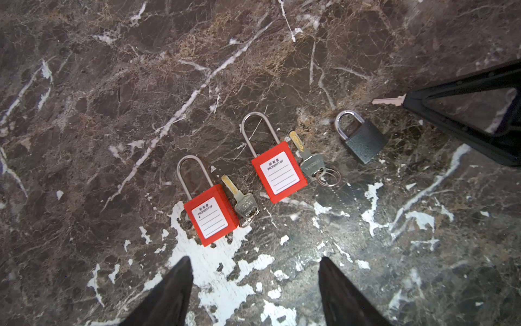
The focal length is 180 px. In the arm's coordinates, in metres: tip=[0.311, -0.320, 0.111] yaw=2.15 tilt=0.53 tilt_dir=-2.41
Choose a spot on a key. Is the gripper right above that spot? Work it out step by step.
Key: at (247, 207)
Where the gripper would land: (260, 219)
Gap right in the picture ≈ -0.014 m
Gap up in the picture ≈ 0.013 m
Picture right, in the arm's axes = (cos(yaw), sin(yaw)) = (cos(2.15), sin(2.15)) = (-0.547, 0.837)
Picture up, in the arm's axes = (-sin(yaw), cos(yaw)) = (-0.837, -0.547)
Move = gap right * picture right + gap up * picture up = -0.014 * (-0.547, 0.837) + 0.013 * (-0.837, -0.547) = (-0.003, -0.019) m
New position = tip + move = (0.311, -0.320) + (-0.003, -0.019) = (0.308, -0.339) m
Distance to move = sqrt((-0.003)^2 + (-0.019)^2) = 0.019 m
Lined up (within 0.02 m)? 0.019 < 0.02, so yes
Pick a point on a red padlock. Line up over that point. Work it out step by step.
Red padlock: at (275, 164)
Where the gripper would land: (260, 219)
Gap right in the picture ≈ 0.016 m
Gap up in the picture ≈ 0.054 m
Picture right, in the arm's axes = (cos(yaw), sin(yaw)) = (cos(2.15), sin(2.15)) = (-0.547, 0.837)
Picture up, in the arm's axes = (-sin(yaw), cos(yaw)) = (-0.837, -0.547)
Move = gap right * picture right + gap up * picture up = 0.016 * (-0.547, 0.837) + 0.054 * (-0.837, -0.547) = (-0.054, -0.016) m
New position = tip + move = (0.311, -0.320) + (-0.054, -0.016) = (0.257, -0.336) m
Distance to move = sqrt((-0.054)^2 + (-0.016)^2) = 0.056 m
Already lined up (within 0.02 m)? 0.056 >= 0.02, so no
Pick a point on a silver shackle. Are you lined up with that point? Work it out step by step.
Silver shackle: at (261, 114)
Where the gripper would land: (260, 219)
Gap right in the picture ≈ 0.002 m
Gap up in the picture ≈ 0.102 m
Picture right, in the arm's axes = (cos(yaw), sin(yaw)) = (cos(2.15), sin(2.15)) = (-0.547, 0.837)
Picture up, in the arm's axes = (-sin(yaw), cos(yaw)) = (-0.837, -0.547)
Move = gap right * picture right + gap up * picture up = 0.002 * (-0.547, 0.837) + 0.102 * (-0.837, -0.547) = (-0.086, -0.054) m
New position = tip + move = (0.311, -0.320) + (-0.086, -0.054) = (0.225, -0.374) m
Distance to move = sqrt((-0.086)^2 + (-0.054)^2) = 0.102 m
Lined up (within 0.02 m)? 0.102 >= 0.02, so no
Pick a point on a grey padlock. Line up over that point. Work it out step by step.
Grey padlock: at (366, 141)
Where the gripper would land: (260, 219)
Gap right in the picture ≈ 0.103 m
Gap up in the picture ≈ 0.074 m
Picture right, in the arm's axes = (cos(yaw), sin(yaw)) = (cos(2.15), sin(2.15)) = (-0.547, 0.837)
Picture up, in the arm's axes = (-sin(yaw), cos(yaw)) = (-0.837, -0.547)
Move = gap right * picture right + gap up * picture up = 0.103 * (-0.547, 0.837) + 0.074 * (-0.837, -0.547) = (-0.118, 0.046) m
New position = tip + move = (0.311, -0.320) + (-0.118, 0.046) = (0.193, -0.274) m
Distance to move = sqrt((-0.118)^2 + 0.046^2) = 0.127 m
Already lined up (within 0.02 m)? 0.127 >= 0.02, so no
